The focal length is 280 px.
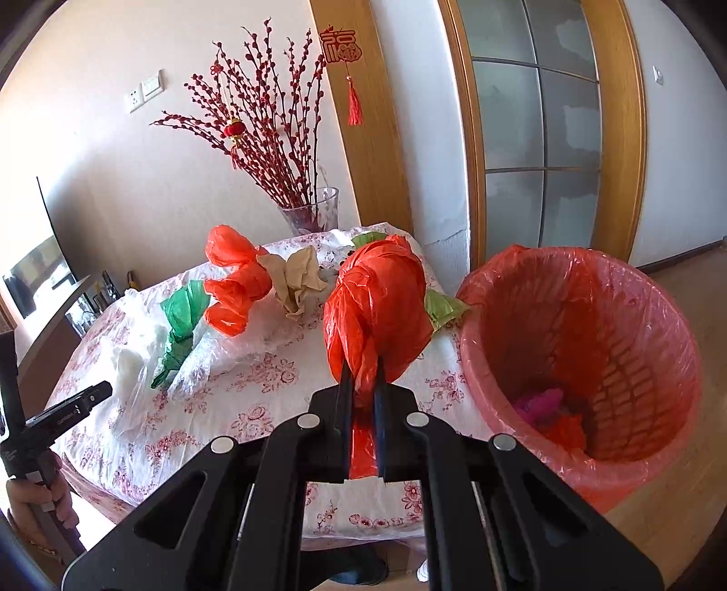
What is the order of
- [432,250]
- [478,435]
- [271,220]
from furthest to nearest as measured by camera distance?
[432,250] > [271,220] > [478,435]

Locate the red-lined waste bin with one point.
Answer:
[672, 327]

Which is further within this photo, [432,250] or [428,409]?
[432,250]

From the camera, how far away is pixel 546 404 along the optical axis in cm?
34.2

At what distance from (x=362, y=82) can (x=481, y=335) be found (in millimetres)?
721

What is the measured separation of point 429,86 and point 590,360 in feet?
2.522

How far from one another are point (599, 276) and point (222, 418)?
0.441 metres

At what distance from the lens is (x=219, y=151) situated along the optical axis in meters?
0.689

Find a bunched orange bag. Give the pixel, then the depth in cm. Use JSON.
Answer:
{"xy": [381, 309], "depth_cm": 11.7}

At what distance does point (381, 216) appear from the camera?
834 mm

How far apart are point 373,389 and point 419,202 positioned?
2.696 feet

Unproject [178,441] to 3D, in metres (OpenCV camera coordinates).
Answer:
(-0.165, 0.131, 0.186)

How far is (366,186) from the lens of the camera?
0.779 m

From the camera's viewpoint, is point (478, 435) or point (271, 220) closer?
point (478, 435)

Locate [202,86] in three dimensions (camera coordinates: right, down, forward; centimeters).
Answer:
(-26.6, -34.8, 31.1)

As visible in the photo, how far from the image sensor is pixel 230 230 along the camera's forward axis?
281 millimetres

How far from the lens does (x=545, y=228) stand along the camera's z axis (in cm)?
121.1

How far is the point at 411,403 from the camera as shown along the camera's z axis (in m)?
0.089

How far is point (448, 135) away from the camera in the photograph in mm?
705

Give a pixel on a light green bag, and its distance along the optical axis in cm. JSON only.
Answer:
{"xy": [443, 307], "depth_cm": 22.9}
